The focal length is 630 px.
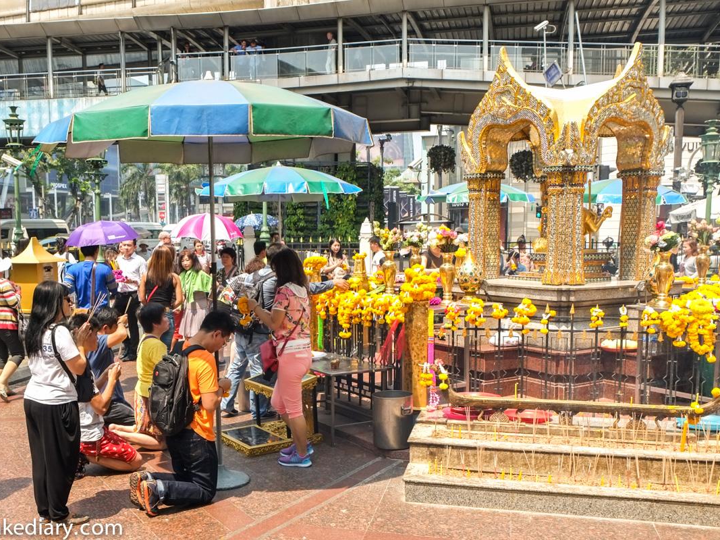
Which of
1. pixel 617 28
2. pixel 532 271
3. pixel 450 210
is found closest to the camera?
pixel 532 271

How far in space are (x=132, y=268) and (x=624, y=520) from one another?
7.83 meters

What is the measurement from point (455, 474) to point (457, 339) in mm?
3295

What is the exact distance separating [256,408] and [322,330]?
171 cm

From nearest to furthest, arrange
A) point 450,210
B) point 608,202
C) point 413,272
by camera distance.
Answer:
point 413,272 < point 608,202 < point 450,210

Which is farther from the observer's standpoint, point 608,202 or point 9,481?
point 608,202

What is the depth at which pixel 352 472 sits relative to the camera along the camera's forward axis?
5.73 meters

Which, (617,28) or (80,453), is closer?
(80,453)

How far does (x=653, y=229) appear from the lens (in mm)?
9746

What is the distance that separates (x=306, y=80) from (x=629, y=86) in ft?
52.1

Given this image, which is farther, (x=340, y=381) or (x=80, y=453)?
(x=340, y=381)

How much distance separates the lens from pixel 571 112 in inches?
338

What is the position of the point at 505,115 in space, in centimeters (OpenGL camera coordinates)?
(212, 226, -912)

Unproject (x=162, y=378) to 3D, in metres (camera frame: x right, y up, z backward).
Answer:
(-1.46, -0.80, -4.64)

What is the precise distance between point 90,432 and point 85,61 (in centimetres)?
2946

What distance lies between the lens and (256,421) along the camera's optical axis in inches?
275

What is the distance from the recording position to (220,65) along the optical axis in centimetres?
2312

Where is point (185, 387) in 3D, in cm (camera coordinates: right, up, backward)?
(-129, -87, -464)

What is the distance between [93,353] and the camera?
19.4ft

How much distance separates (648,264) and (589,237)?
128cm

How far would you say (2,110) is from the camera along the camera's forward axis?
81.1 ft

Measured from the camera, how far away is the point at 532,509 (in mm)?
4809

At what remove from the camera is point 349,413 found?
7.25 meters
